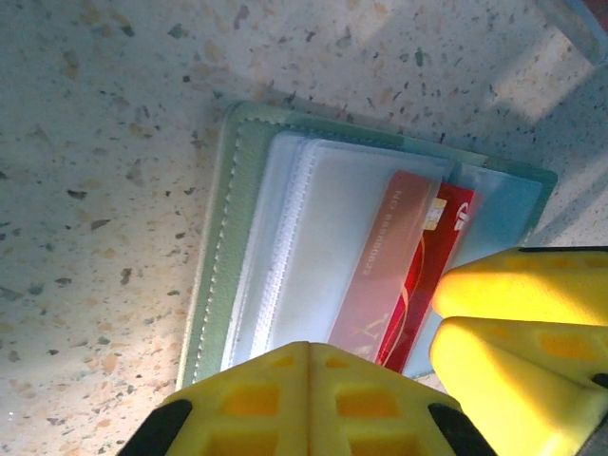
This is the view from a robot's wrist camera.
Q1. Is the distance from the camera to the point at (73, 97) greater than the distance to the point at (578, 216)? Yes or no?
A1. No

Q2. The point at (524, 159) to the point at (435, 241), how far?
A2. 65 millimetres

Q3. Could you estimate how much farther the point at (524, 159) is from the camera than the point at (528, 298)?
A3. 37 millimetres

